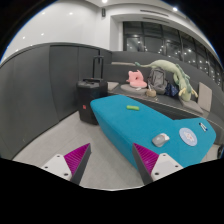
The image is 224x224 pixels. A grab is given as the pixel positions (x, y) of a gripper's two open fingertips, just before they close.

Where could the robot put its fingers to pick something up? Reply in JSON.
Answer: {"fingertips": [[154, 137], [166, 143]]}

